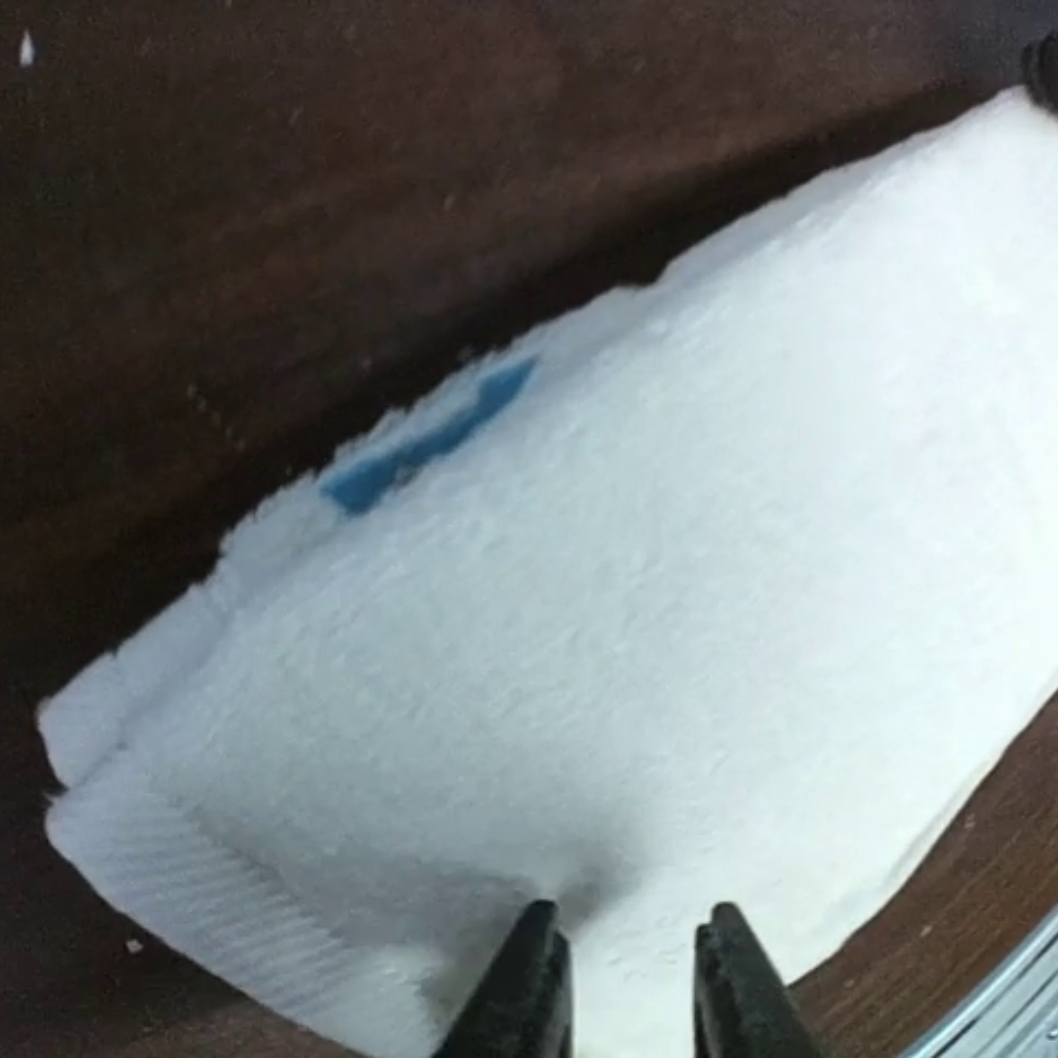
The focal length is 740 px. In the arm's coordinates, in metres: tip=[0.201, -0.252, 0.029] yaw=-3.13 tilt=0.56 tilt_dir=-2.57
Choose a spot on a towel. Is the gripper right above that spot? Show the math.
Towel: pixel (666, 622)
Where the gripper would land: (590, 888)
Error right in the picture ≈ 0.012 m
Error up in the picture ≈ 0.041 m
Picture right, in the arm's axes = (cos(yaw), sin(yaw)) = (cos(-3.13), sin(-3.13)) = (-1.000, -0.012)
Picture up, in the arm's axes = (-sin(yaw), cos(yaw)) = (0.012, -1.000)
Move = error right × picture right + error up × picture up = 0.012 × (-1.000, -0.012) + 0.041 × (0.012, -1.000) = (-0.012, -0.041) m
Goal = tip + move = (0.201, -0.252) + (-0.012, -0.041) = (0.189, -0.293) m
Distance to move = √((-0.012)² + (-0.041)²) = 0.043 m
Lined up (within 0.02 m)? 0.043 ≥ 0.02, so no
